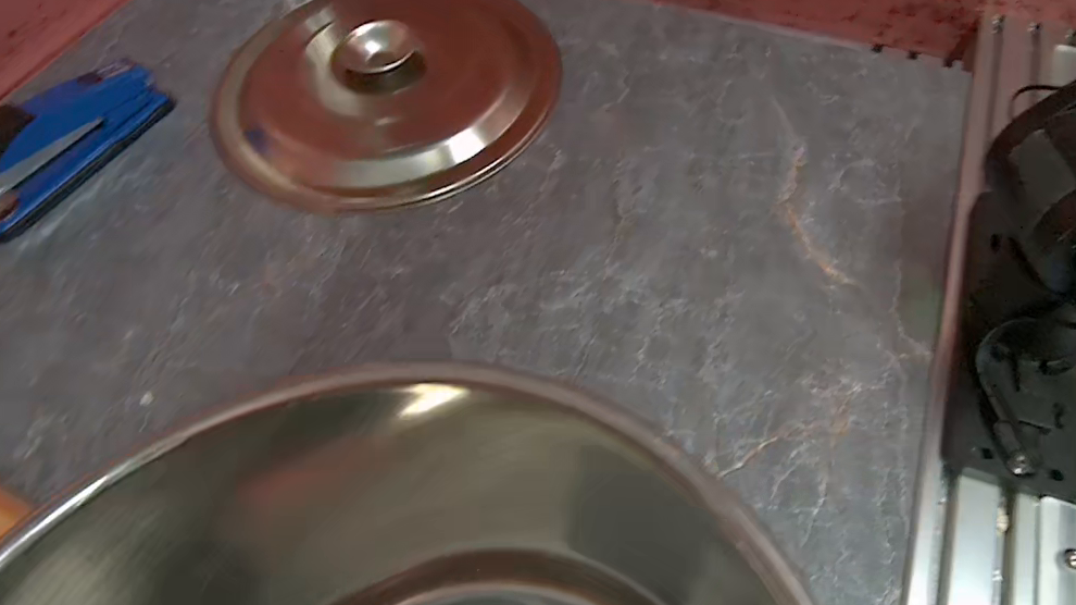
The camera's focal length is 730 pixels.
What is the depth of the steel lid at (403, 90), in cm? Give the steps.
Actual size ≈ 26.2 cm
Opposite edges: (213, 115), (560, 71)
Size in the image = √((560 − 213)² + (115 − 71)²) = 350 px
Depth = focal length × actual size / size in the image = 730 × 26.2 / 350 = 54.6 cm
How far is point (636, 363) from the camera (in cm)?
43.5
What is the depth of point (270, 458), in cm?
24.5
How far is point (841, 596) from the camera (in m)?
0.361
